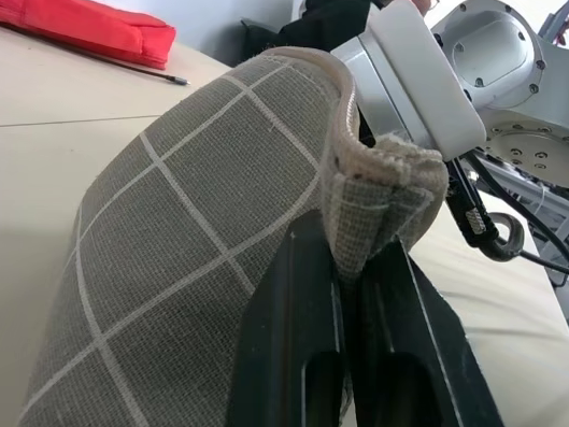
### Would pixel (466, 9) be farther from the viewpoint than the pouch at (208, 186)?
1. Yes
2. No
1

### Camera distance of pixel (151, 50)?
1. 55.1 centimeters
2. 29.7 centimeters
1

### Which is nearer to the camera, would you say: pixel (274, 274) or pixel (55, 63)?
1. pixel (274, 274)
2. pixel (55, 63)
1

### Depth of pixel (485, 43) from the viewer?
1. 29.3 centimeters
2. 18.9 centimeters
2

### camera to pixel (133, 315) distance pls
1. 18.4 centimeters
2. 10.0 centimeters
2

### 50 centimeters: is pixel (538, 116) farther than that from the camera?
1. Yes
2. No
2

